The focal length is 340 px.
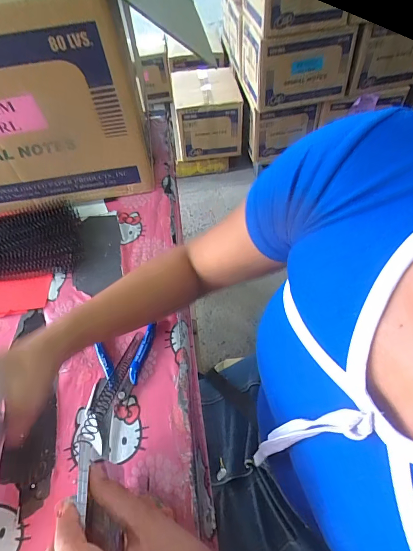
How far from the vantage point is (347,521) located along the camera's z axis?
218 mm

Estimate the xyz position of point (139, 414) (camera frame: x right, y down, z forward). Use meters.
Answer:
(-0.078, 0.162, 0.392)

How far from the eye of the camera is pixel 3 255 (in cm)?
52.8

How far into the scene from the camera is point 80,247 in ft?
1.782

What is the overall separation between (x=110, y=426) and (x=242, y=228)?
0.270 m

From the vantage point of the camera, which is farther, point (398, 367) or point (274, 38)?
point (274, 38)

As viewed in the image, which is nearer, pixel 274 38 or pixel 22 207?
pixel 22 207

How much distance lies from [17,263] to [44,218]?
90mm

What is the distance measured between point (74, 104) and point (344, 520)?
1.821 ft

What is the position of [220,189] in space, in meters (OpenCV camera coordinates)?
(0.076, -0.475, 1.855)

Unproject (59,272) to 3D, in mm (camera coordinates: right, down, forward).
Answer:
(-228, -4, 521)

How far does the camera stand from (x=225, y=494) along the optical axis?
18.50 inches

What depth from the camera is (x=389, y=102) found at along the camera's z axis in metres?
1.629

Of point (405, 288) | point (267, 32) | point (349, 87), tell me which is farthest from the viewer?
point (349, 87)

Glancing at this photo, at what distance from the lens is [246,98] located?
5.364 feet

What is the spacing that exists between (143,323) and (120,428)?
0.404 feet

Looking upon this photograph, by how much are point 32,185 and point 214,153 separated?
139.9cm

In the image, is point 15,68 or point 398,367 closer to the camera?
point 398,367

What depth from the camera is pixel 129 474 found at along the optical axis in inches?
14.20

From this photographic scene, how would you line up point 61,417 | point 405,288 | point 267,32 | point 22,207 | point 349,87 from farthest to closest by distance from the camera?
point 349,87, point 267,32, point 22,207, point 61,417, point 405,288

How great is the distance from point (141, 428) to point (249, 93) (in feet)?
5.325

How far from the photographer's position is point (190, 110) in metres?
1.656

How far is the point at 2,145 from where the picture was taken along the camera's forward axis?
0.518m
